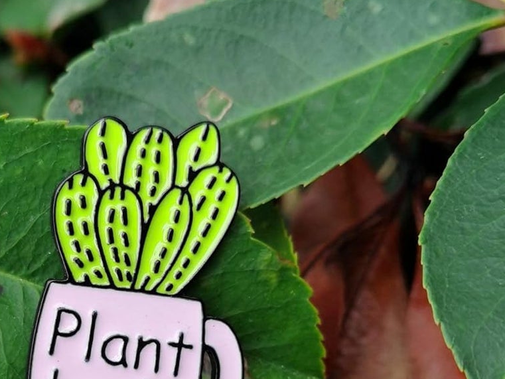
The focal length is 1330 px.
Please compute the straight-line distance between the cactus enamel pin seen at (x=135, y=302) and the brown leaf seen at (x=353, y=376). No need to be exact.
25 mm
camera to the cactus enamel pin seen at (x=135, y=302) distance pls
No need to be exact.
118 mm
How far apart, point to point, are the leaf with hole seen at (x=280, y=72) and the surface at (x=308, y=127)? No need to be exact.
6 mm
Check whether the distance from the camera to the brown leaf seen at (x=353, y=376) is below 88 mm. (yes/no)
no
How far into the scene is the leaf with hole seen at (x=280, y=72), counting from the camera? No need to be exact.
121 mm
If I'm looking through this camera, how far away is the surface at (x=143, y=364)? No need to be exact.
118 mm
